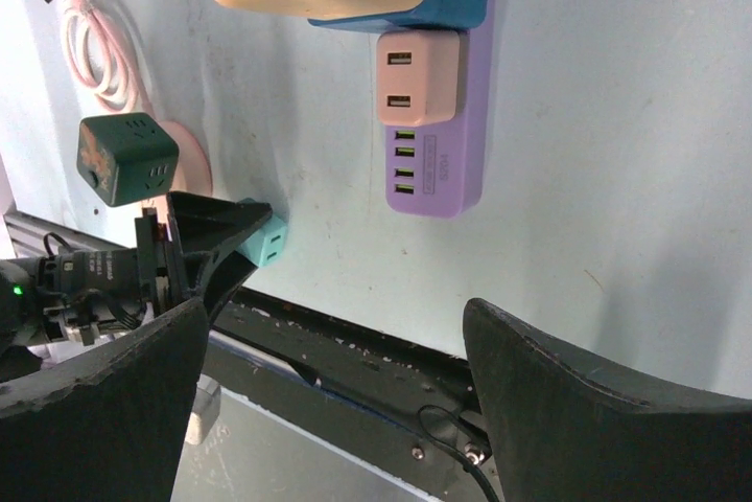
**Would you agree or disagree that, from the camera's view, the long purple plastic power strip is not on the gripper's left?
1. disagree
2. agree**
2. agree

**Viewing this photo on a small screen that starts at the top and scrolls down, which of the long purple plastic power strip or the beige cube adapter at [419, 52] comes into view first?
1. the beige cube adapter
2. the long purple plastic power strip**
1. the beige cube adapter

